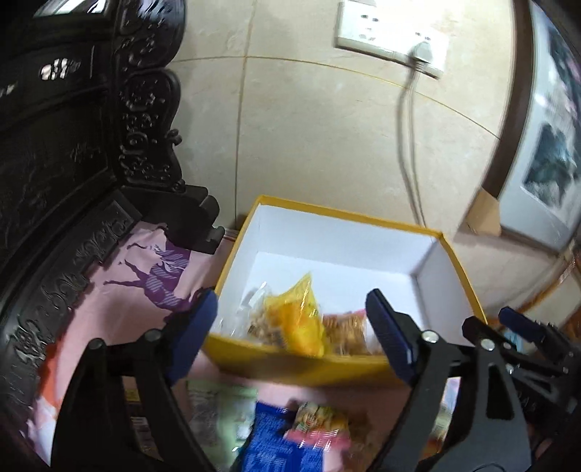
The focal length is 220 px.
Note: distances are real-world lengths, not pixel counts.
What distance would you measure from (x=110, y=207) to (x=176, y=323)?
34.5cm

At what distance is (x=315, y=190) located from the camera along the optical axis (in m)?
0.384

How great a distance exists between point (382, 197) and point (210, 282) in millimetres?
328

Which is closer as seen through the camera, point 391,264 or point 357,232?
point 357,232

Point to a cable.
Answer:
(413, 145)

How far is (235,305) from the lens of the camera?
0.279 metres

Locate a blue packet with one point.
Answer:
(280,447)

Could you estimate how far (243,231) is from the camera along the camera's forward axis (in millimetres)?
271

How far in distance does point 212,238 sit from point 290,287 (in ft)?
0.512

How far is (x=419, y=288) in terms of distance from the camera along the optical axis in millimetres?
370

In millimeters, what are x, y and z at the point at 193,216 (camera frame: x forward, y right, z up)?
(334, -155, 24)

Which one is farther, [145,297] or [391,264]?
[391,264]

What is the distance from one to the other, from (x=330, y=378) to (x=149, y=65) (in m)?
0.439

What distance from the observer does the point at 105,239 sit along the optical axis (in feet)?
0.867

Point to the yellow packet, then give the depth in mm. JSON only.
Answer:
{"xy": [300, 316], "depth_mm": 218}

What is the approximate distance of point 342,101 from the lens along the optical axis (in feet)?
0.941

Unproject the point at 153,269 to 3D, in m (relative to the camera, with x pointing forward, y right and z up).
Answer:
(0.321, -0.229, -0.064)

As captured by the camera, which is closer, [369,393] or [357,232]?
[369,393]

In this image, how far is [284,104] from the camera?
0.299m

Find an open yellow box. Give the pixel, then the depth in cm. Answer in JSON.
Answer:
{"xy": [291, 363], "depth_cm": 16.5}

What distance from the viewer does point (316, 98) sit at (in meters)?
0.289

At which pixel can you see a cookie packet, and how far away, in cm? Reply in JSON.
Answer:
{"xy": [345, 327], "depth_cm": 26.6}
